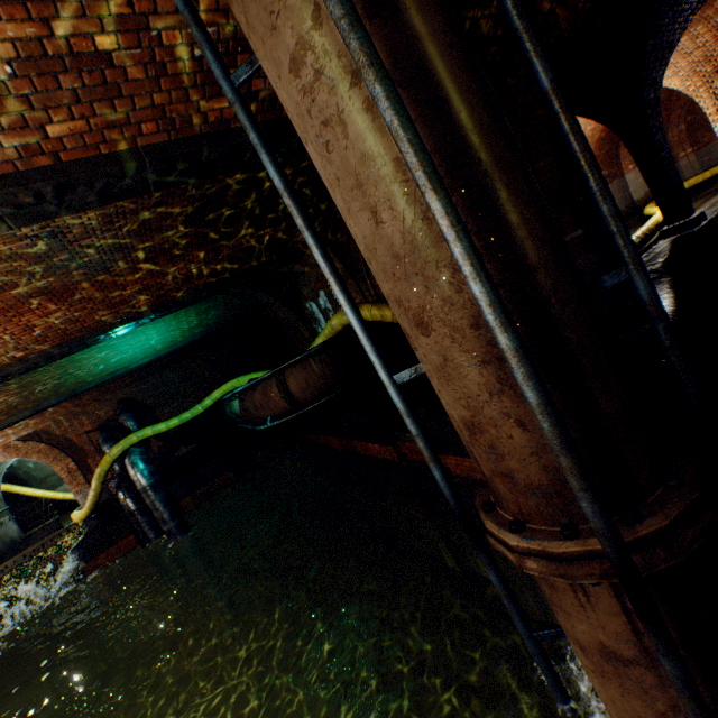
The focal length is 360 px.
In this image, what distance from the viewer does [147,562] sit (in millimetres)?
13281

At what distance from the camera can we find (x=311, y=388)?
7.88 meters

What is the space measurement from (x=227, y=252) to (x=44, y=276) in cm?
316

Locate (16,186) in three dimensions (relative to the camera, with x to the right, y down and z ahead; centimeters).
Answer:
(-280, -141, 293)

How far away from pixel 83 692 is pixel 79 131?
1714cm

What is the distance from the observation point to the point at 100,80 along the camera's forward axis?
2.75 meters

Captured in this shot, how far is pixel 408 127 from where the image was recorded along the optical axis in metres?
1.36

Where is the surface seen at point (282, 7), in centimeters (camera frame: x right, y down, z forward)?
(-36, -164, 168)

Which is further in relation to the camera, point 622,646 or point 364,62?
point 622,646

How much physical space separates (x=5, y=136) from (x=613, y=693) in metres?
5.62

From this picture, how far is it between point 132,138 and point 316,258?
2.42 metres

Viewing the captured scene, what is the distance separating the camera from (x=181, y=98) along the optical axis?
322cm

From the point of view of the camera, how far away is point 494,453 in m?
1.98

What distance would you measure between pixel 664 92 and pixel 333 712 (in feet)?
86.2

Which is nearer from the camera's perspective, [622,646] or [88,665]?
[622,646]

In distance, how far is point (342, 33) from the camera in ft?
4.43

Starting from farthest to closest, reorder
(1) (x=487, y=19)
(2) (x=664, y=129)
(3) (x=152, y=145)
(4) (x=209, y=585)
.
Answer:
(2) (x=664, y=129)
(4) (x=209, y=585)
(1) (x=487, y=19)
(3) (x=152, y=145)

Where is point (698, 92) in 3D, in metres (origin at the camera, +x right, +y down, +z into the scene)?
(9.67, -7.60, 10.23)

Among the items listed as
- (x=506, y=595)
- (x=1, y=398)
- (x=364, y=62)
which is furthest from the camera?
(x=1, y=398)

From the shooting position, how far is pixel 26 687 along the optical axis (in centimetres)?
1149

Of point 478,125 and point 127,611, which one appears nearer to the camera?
point 478,125

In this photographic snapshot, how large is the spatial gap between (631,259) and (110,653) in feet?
60.2

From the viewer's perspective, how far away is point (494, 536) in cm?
218
